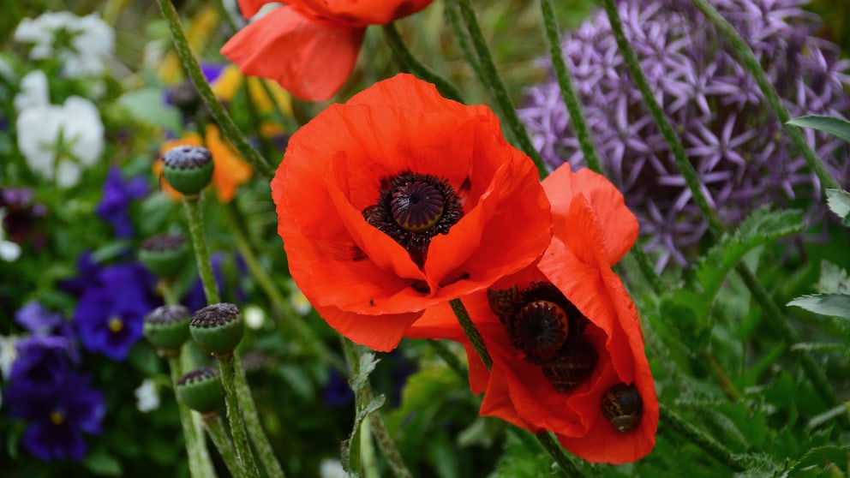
Query: I need the width of the red poppy flower located at [587, 324]. Roughly is fine.
Result: Approx. 4 inches.
Query: How far into the scene is the red poppy flower located at [587, 324], counting from the camera? Roughly is fine.
Result: Approx. 20 inches.
Query: Test: the green seed pod located at [218, 328] width greater than 1.6 inches? Answer yes or no.
Result: No.
Query: I want to know how far the green seed pod located at [218, 328] is from the camera. Roughly is fine.
Result: Approx. 19 inches.
